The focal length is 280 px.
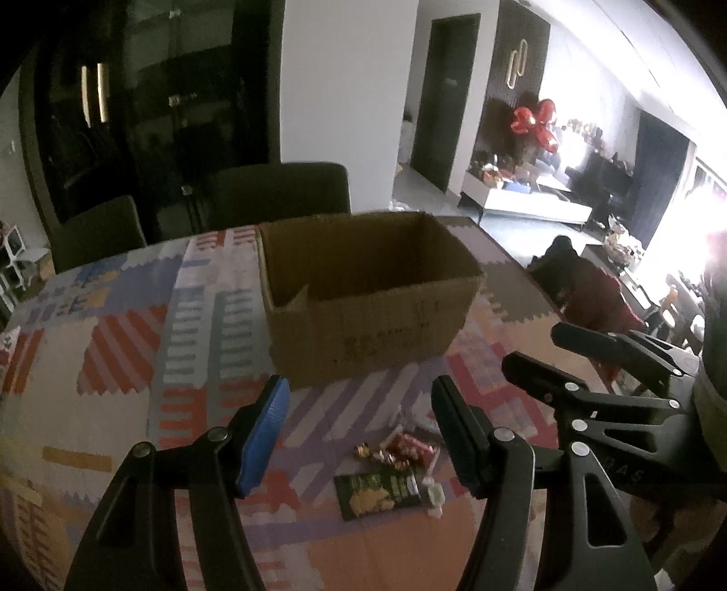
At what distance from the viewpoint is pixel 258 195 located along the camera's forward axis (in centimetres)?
62.7

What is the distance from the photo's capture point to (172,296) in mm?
427

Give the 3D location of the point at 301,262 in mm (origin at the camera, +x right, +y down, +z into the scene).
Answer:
(-80, -63, 369)

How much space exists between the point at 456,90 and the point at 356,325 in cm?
310.4

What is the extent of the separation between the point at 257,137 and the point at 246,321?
114.2 centimetres

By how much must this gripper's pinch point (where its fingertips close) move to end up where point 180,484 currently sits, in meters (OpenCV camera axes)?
(-0.056, 0.019, -0.070)

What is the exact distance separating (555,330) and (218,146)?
1.484 meters

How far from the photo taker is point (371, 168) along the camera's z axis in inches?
52.53

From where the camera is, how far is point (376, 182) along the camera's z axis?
4.610 feet

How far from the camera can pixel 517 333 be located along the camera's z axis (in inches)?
17.14

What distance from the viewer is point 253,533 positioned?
207 millimetres

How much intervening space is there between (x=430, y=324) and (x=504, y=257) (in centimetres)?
41.5

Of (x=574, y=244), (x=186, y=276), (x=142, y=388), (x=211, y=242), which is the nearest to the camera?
(x=142, y=388)

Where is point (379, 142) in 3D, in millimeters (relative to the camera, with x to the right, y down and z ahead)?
(96, -848, 1234)

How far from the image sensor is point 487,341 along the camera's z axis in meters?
0.417

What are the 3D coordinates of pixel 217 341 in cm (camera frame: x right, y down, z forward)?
(-21.1, 4.8, 37.4)

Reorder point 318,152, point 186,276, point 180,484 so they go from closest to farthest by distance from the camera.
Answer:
point 180,484 → point 186,276 → point 318,152

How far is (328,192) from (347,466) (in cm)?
60.6

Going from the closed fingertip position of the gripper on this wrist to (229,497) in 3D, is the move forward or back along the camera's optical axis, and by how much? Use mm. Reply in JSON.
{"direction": "back", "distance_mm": 74}

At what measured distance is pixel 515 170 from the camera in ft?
7.042

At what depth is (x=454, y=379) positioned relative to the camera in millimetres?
366

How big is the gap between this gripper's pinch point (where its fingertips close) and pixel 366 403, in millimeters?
219

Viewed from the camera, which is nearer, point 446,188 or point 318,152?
point 318,152

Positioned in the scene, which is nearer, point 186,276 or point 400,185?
point 186,276

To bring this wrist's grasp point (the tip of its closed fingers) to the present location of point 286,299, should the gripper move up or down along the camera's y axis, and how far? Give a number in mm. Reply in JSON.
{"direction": "up", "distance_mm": 50}

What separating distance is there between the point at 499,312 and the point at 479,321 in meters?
0.057

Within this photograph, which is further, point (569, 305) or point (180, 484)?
point (569, 305)
